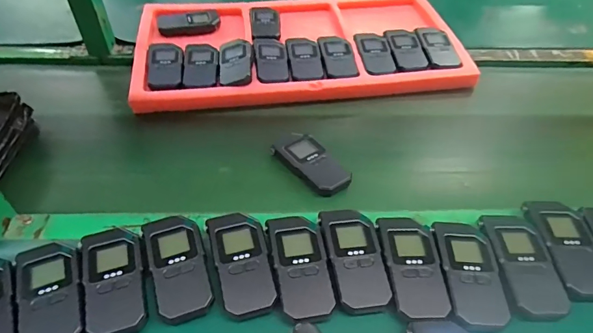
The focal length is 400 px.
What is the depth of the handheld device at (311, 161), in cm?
54.9
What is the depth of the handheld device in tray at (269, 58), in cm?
69.7
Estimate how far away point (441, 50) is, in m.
0.719
